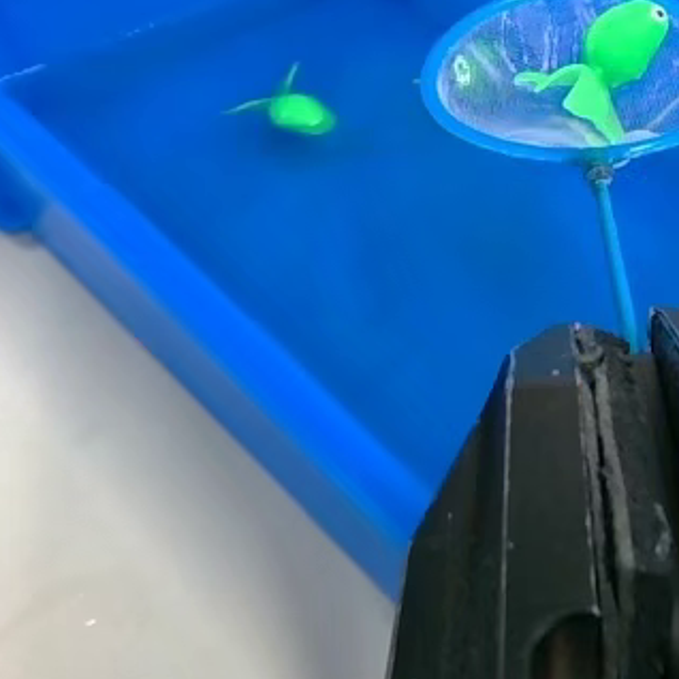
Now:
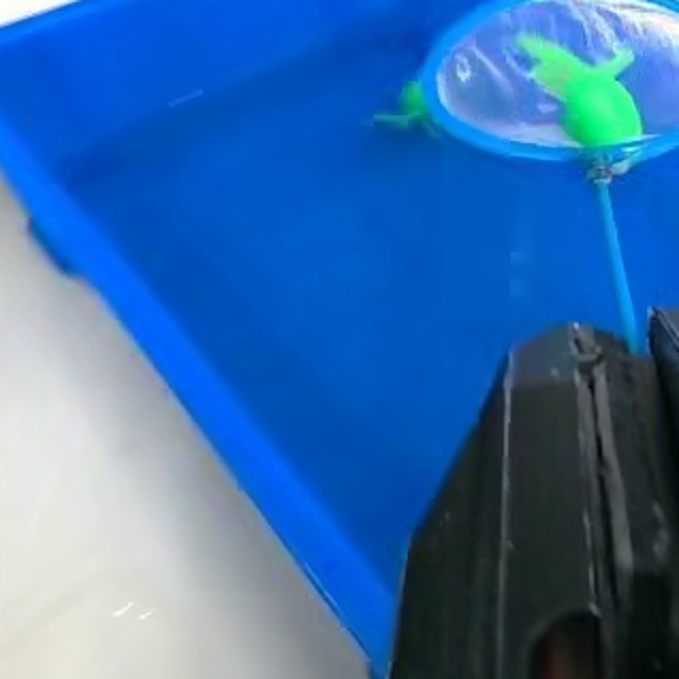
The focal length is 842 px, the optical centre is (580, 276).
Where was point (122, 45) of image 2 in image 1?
out of view
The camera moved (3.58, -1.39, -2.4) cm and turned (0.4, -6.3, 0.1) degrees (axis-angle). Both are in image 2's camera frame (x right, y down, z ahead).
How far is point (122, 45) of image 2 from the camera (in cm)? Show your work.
Same point in image 1: out of view, so can't triangulate
Estimated depth ≈ 31.8 cm
